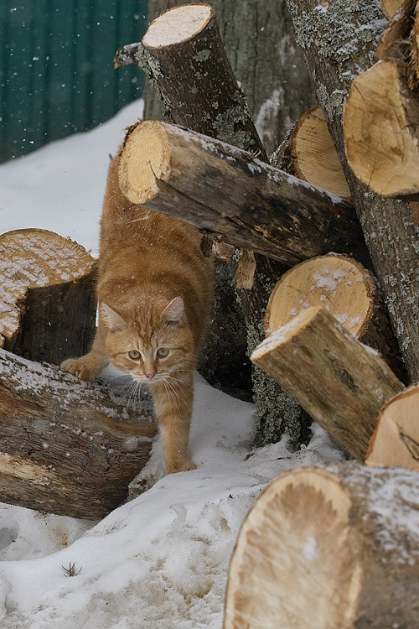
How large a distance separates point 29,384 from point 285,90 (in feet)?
13.8

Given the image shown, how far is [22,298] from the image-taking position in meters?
6.43

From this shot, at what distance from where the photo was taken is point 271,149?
30.3 feet

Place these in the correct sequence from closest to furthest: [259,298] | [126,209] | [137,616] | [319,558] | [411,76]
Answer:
[319,558], [411,76], [137,616], [259,298], [126,209]

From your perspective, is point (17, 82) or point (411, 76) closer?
point (411, 76)

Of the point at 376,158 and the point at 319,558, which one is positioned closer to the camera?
the point at 319,558

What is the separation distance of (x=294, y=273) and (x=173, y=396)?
146 centimetres

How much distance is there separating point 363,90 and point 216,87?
1791 millimetres

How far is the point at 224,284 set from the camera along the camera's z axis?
758 centimetres

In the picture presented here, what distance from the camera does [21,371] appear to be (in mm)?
5652

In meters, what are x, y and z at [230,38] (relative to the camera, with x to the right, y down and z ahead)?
(0.13, -1.81, 9.09)

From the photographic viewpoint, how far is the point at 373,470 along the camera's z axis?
2580 millimetres

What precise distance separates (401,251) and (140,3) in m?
10.8

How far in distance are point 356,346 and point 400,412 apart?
372 mm

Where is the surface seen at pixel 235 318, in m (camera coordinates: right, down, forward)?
(0.14, 0.02, 7.65)

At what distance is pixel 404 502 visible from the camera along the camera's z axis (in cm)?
243

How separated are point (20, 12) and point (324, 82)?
10445mm

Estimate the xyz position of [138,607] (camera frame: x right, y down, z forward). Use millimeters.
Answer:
(-218, 901, 4277)

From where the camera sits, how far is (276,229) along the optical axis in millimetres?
4746

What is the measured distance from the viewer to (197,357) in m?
7.10

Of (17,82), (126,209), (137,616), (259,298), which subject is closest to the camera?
(137,616)

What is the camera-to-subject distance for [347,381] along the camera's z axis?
350 cm

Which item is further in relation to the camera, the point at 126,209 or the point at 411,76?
the point at 126,209
